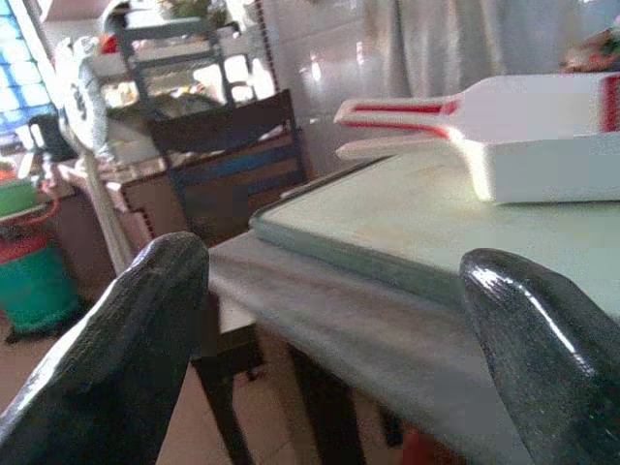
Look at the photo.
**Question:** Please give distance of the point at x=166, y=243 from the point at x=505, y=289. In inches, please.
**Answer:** It's about 2.9 inches.

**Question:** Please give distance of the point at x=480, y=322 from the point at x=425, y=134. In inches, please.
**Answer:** It's about 10.3 inches.

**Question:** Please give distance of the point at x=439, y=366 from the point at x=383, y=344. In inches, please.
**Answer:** It's about 1.2 inches.

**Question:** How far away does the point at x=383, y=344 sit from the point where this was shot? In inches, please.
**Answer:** Estimated at 7.8 inches.

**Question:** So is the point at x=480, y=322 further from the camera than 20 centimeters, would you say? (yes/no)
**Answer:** No.

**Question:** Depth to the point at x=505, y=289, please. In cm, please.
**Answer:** 8.1 centimeters.

